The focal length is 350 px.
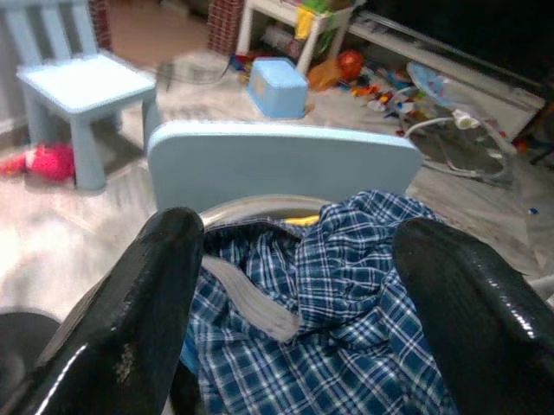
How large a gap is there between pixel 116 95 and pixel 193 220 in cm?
102.6

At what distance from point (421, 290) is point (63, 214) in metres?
1.093

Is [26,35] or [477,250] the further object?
[26,35]

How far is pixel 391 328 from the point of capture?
242mm

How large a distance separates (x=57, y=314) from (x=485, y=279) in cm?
95.5

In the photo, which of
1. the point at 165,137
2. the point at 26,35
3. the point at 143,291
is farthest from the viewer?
the point at 26,35

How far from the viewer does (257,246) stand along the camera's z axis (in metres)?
0.329

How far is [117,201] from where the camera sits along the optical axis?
105.2 cm

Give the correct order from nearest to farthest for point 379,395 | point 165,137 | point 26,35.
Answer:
point 379,395 → point 165,137 → point 26,35

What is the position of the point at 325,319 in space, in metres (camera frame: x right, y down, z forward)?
(0.033, 0.082, 0.259)

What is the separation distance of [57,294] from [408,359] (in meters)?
0.873

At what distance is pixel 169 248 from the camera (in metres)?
0.075

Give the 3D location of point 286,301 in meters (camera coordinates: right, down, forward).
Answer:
(0.005, 0.074, 0.280)

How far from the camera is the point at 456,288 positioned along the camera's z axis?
0.072 metres

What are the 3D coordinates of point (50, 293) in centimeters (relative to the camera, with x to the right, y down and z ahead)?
(-54.5, 20.5, 83.8)

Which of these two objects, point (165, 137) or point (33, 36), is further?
point (33, 36)

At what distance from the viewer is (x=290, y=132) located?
1.447ft

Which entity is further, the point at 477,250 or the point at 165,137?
the point at 165,137

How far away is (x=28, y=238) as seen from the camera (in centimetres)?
91.0

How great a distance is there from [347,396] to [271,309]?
8.0cm

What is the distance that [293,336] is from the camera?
25.8 centimetres

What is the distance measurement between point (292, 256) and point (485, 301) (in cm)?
25.1

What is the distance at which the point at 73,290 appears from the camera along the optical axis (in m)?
0.854
